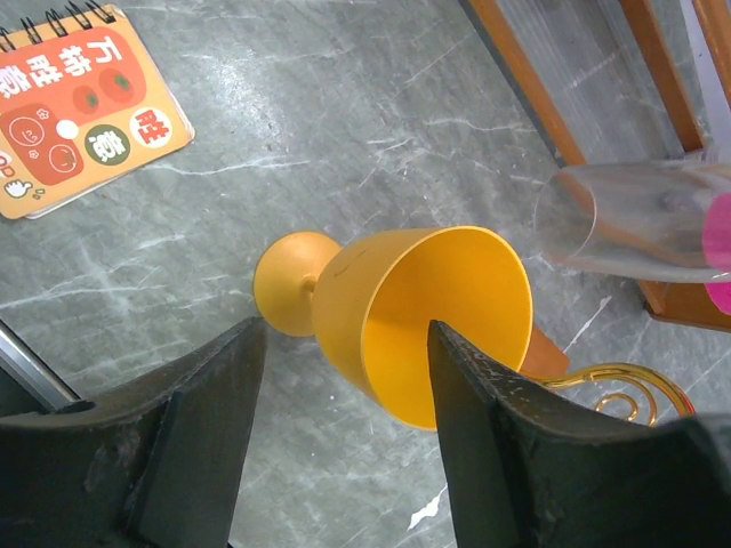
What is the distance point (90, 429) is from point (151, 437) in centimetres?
2.0

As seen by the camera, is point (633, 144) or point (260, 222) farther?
point (633, 144)

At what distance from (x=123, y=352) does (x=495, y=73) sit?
36.1 cm

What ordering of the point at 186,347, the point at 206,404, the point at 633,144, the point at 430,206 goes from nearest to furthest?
the point at 206,404, the point at 186,347, the point at 430,206, the point at 633,144

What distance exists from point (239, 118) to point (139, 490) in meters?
0.256

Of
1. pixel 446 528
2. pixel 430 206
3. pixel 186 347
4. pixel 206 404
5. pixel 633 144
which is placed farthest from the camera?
pixel 633 144

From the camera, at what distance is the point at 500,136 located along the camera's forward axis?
0.396m

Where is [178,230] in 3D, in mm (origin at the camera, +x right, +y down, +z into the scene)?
(-115, -29, 276)

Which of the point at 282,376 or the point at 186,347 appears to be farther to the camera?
the point at 282,376

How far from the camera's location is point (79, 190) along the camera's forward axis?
0.244m

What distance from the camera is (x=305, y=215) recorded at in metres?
0.315

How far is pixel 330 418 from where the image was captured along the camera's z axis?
339 mm

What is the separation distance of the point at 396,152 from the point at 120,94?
0.189 m

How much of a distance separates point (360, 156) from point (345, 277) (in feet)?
0.561

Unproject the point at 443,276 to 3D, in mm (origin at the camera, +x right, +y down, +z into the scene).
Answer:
(39, 0, 219)

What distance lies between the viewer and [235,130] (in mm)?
287

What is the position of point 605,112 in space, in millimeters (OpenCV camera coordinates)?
(252, -172, 462)

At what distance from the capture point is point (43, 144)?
0.761ft

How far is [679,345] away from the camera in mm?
579

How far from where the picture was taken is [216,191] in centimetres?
28.5

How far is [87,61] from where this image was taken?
0.778 feet

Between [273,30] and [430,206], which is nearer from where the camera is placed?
[273,30]

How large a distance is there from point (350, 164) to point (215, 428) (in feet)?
0.821
